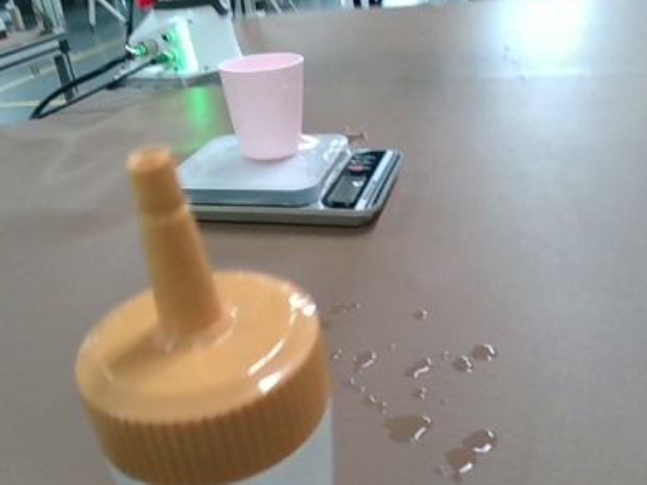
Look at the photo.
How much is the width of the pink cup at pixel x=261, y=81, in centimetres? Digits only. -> 6.4
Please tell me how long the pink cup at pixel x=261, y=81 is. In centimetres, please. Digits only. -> 9.9
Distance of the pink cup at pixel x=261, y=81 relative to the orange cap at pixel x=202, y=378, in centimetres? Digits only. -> 45.9
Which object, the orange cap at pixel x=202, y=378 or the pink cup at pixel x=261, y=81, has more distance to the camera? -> pink cup
